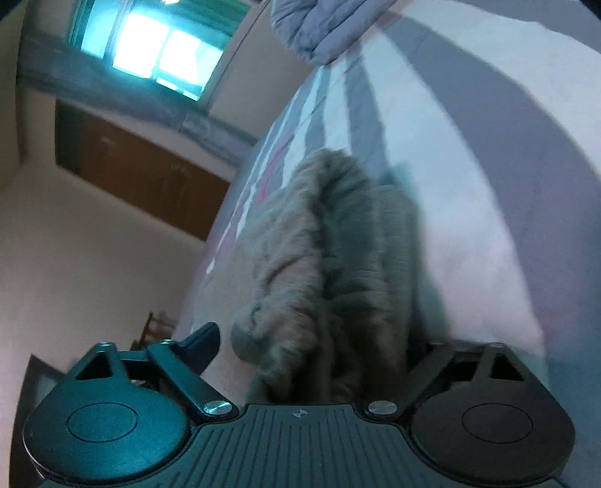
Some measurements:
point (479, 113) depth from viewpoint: 128 mm
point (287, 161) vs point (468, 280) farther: point (287, 161)
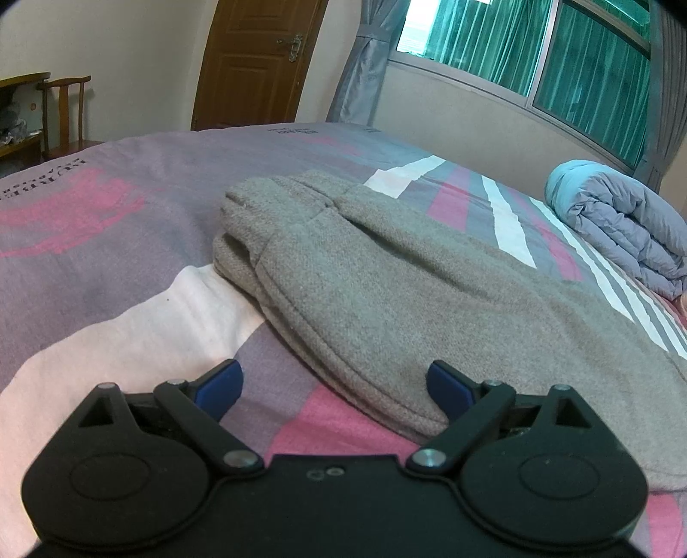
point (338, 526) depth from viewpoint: 43 mm
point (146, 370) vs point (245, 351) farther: point (245, 351)
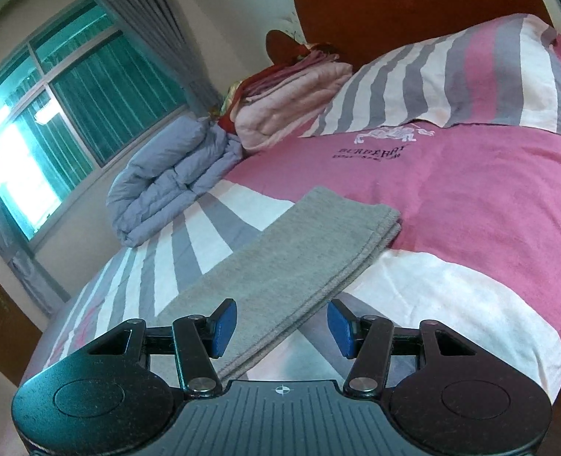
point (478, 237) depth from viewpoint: 159 mm
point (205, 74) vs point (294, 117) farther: point (205, 74)
